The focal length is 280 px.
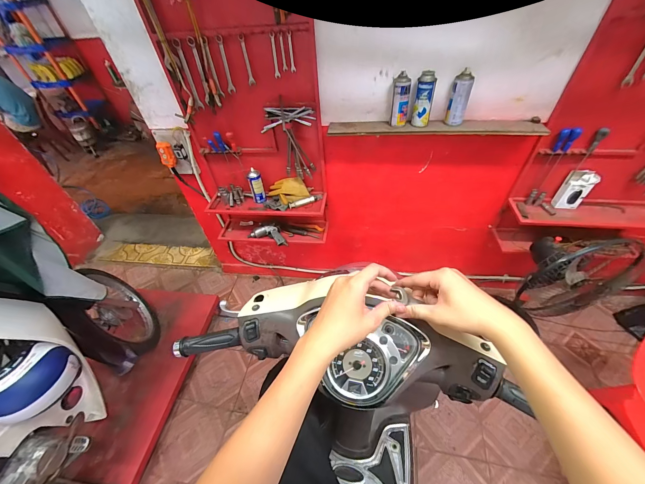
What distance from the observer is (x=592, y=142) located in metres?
1.05

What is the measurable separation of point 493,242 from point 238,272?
159.0 cm

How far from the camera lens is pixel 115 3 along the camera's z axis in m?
0.92

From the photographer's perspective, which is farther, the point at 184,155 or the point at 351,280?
the point at 184,155

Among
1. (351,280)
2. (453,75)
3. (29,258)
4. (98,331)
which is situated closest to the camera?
(351,280)

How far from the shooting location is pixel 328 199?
4.678ft

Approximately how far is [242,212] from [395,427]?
3.594 feet

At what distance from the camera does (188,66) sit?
1004mm

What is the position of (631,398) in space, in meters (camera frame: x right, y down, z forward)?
(1.063, 0.537, 0.953)

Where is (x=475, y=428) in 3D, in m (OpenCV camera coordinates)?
(0.700, 0.849, 1.265)

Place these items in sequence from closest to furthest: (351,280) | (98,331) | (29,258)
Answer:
(351,280)
(29,258)
(98,331)

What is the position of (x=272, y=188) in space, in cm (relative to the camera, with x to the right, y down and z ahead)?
(-24.6, -26.4, 136.3)

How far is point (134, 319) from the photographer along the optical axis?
145.4 cm

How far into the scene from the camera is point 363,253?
1.62m

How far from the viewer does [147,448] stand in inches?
48.21

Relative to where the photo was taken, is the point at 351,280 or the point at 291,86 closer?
the point at 351,280

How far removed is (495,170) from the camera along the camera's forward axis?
121.7cm

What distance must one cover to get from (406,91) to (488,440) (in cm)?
154.0

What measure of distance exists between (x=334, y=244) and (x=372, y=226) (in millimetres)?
253

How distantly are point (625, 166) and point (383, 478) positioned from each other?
1481mm

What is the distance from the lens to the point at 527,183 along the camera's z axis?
1.21 meters

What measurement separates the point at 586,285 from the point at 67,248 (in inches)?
111.72

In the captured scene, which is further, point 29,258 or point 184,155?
point 184,155
